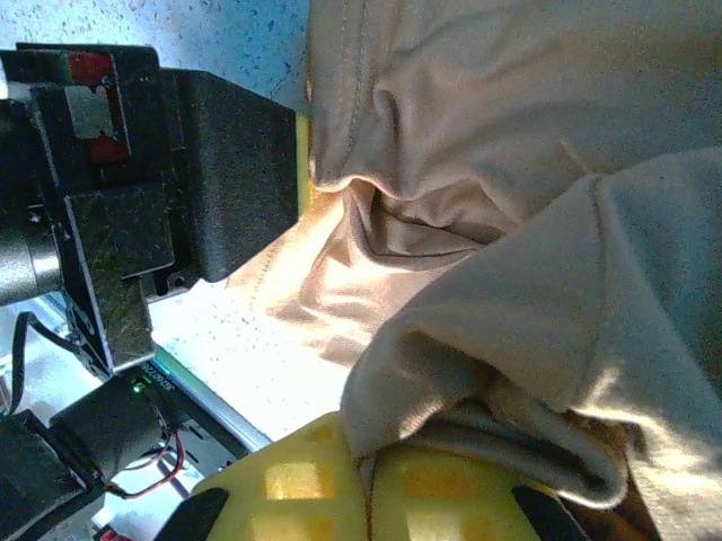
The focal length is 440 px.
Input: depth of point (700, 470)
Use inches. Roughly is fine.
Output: 3 inches.
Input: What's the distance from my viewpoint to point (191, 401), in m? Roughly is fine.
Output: 0.33 metres.
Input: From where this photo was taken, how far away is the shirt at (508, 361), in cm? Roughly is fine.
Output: 8 centimetres.
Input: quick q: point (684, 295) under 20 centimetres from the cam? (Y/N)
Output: Y.
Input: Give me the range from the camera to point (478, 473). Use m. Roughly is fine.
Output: 0.07 metres.
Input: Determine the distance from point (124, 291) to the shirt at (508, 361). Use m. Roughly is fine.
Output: 0.08 metres.
